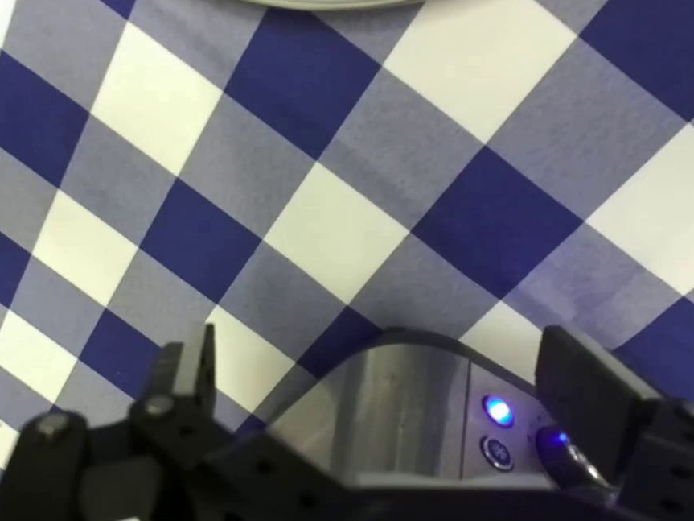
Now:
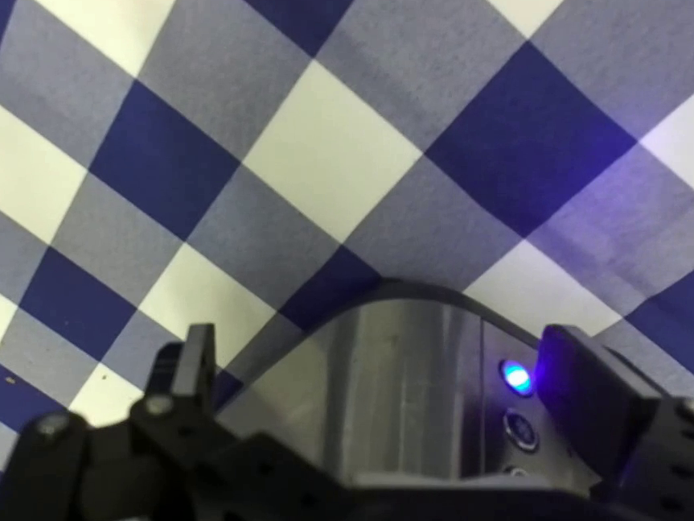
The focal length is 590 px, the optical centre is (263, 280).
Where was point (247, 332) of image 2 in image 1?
[270, 380]
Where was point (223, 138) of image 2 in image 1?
[247, 221]
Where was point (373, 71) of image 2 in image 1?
[365, 169]
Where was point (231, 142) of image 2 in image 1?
[253, 224]
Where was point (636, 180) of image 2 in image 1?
[587, 252]
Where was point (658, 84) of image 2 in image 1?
[593, 177]
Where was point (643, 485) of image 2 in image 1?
on the gripper
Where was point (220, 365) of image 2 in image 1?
[249, 410]
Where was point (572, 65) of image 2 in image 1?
[522, 163]
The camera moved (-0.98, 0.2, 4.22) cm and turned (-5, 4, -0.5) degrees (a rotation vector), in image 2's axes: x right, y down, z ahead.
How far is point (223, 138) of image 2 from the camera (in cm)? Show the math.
Same point in image 1: (247, 221)
Lens distortion: small
Without the rotation = (247, 221) rotated by (5, -4, 0.5) degrees = (206, 168)
Shift in y = 168 - 138 = 30 px
Pixels from centre = 168 - 280 = -112 px
Depth = (focal length · move down - pixels from centre · move ahead) / shift = (590 · 0.2 - (-112) · 4.22) / 30 = (118 - (-472.64)) / 30 = 590.64 / 30 = 19.7 cm
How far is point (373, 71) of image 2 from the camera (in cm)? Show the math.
Same point in image 1: (365, 169)
Lens distortion: small
Without the rotation = (365, 169) rotated by (5, -4, 0.5) degrees = (326, 117)
Shift in x = 326 - 373 = -47 px
Pixels from centre = 326 - 263 = 63 px
Depth = (focal length · move right - pixels from centre · move ahead) / shift = (590 · (-0.98) - 63 · 4.22) / (-47) = (-578.2 - 265.86) / (-47) = -844.06 / (-47) = 18.0 cm
